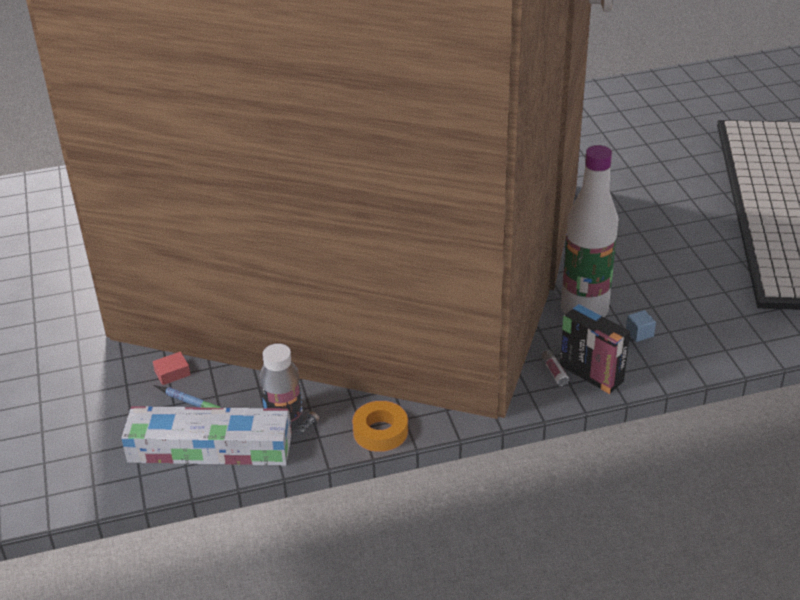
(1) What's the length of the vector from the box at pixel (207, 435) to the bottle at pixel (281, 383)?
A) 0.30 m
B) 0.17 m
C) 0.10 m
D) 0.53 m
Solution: C) 0.10 m
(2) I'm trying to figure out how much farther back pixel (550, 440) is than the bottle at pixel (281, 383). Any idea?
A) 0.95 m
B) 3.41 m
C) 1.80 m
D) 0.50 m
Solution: A) 0.95 m
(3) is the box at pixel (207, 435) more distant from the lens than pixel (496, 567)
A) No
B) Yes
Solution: A) No
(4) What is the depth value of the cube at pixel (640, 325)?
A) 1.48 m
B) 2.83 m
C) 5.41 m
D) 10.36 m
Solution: A) 1.48 m
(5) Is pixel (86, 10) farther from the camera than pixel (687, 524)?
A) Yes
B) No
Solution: B) No
